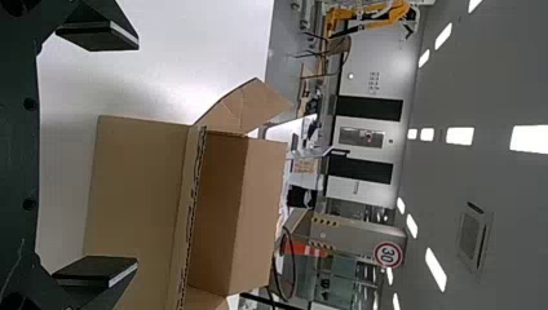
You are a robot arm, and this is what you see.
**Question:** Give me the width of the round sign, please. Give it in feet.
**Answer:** 1.4 feet

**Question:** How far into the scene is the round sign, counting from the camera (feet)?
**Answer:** 15.4 feet

